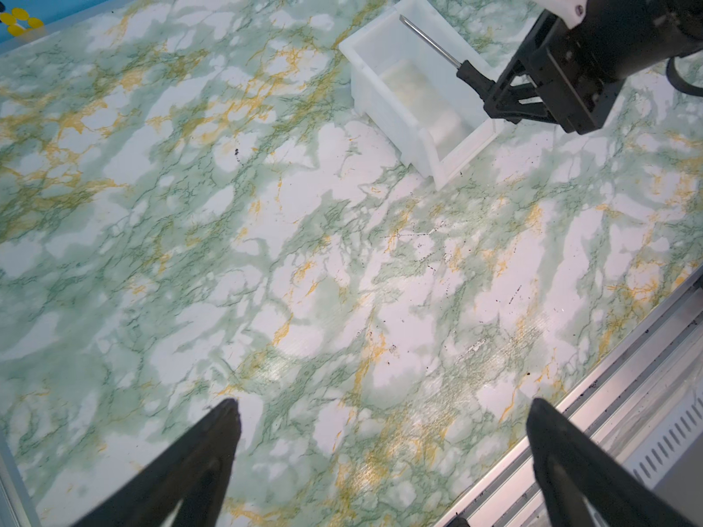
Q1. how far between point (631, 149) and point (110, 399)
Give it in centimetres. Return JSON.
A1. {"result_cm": 70.9}

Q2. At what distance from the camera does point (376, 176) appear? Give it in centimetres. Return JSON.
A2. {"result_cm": 37.2}

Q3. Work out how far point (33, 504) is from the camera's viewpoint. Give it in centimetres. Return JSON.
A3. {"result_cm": 32.1}

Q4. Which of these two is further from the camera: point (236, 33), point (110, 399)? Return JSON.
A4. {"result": "point (236, 33)"}

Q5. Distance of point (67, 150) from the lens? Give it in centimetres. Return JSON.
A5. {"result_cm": 37.1}

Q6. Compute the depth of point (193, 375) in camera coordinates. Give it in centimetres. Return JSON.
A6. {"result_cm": 33.7}

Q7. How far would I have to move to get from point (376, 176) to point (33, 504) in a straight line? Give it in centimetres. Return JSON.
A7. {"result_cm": 46.0}

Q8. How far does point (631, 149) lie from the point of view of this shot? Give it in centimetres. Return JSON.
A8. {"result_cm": 38.4}

